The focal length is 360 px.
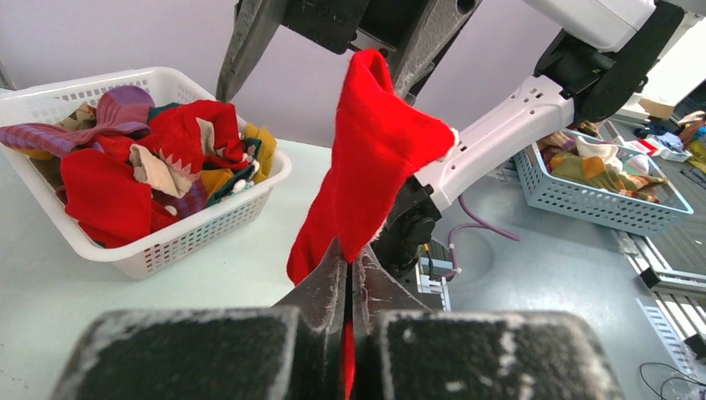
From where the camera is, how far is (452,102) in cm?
71.4

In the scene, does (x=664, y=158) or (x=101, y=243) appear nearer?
(x=101, y=243)

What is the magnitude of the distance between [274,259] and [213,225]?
3.86 inches

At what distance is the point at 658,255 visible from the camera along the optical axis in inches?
26.85

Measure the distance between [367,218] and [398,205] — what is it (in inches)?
13.35

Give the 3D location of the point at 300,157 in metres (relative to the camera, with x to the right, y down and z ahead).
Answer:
(-0.102, -0.084, 0.679)

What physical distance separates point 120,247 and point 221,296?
0.14 metres

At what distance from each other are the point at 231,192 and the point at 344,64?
0.37 meters

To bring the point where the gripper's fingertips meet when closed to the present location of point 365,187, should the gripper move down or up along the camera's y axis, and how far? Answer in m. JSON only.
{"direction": "up", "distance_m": 0.022}

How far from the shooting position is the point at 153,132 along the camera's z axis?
1.621ft

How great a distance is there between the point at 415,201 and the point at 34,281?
0.46 metres

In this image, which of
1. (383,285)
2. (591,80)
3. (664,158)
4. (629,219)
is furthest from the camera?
(664,158)

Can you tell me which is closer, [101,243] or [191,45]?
[101,243]

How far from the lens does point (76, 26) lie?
63.1 centimetres

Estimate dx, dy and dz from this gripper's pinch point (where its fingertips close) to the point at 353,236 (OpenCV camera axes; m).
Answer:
(0.001, -0.007, -0.038)

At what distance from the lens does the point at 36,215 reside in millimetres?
474

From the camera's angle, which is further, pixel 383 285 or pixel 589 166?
pixel 589 166

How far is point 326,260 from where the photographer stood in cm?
11.4

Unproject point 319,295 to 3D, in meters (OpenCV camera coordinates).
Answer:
(-0.009, 0.023, 0.086)

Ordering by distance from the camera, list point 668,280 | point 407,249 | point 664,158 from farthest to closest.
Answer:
point 664,158 → point 668,280 → point 407,249

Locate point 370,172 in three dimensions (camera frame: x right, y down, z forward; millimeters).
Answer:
(5, -8, 102)

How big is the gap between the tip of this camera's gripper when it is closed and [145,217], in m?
0.32

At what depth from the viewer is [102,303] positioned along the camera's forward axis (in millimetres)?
409

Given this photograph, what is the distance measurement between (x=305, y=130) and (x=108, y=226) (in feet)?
1.52

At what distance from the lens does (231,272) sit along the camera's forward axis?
47.3cm

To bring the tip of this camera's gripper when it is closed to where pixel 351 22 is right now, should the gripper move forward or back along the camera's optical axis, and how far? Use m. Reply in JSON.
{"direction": "forward", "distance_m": 0.036}

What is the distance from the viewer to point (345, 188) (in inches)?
4.38
